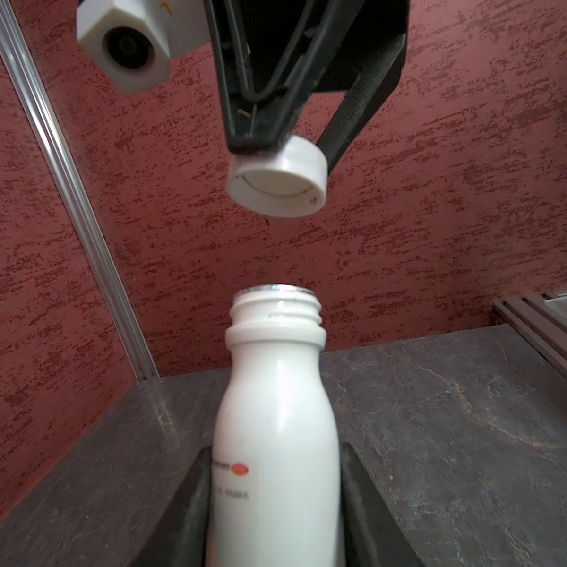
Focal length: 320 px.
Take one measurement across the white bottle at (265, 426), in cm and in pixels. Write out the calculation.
True size ~ 3.1 cm
Edge pixels: (215, 426), (336, 426)
Size in the image = 336 - 215 = 121 px
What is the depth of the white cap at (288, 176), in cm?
9.7
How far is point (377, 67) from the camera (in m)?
0.13
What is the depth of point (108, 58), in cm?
15.0
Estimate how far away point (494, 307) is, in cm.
55.7
